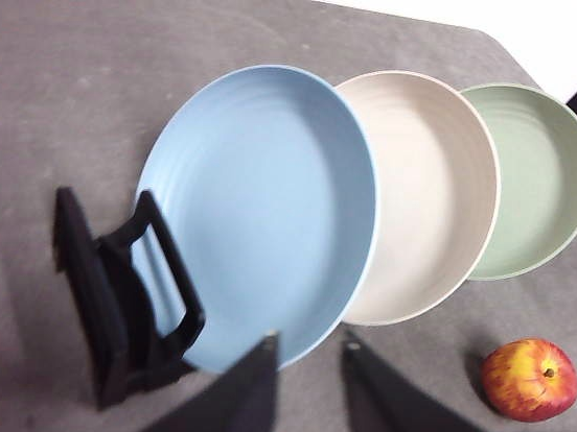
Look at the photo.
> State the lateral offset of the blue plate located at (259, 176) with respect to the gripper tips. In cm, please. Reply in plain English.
Roughly 3.7 centimeters to the left.
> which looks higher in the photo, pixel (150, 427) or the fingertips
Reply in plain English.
In the photo, the fingertips appear higher than pixel (150, 427).
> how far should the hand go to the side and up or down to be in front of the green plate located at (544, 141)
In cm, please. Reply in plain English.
Approximately 23.5 centimeters to the right and 0.7 centimeters up.
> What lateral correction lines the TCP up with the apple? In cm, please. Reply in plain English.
Maybe 18.6 centimeters to the right.
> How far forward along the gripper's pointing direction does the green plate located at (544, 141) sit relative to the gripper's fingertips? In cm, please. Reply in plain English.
The green plate located at (544, 141) is 37.5 centimeters ahead.
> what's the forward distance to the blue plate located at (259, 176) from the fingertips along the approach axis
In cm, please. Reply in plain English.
That'd be 22.1 centimeters.
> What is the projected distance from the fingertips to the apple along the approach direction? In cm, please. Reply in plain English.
I'd say 22.8 centimeters.
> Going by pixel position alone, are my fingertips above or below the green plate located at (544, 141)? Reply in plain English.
In the picture, the fingertips are below the green plate located at (544, 141).
